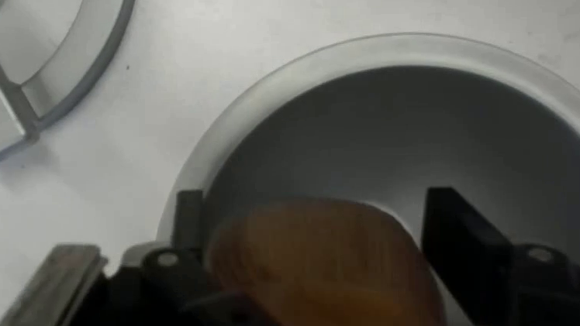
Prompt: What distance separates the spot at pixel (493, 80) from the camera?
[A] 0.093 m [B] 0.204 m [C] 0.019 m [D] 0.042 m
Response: B

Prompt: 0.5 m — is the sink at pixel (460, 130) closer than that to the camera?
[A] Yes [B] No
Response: A

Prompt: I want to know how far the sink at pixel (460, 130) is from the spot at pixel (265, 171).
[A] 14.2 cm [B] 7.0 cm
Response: B

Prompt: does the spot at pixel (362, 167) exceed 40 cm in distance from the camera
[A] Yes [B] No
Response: B

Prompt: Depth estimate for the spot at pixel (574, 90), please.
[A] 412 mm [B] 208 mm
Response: B

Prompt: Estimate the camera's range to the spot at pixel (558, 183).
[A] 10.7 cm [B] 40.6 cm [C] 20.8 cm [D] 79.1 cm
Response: C

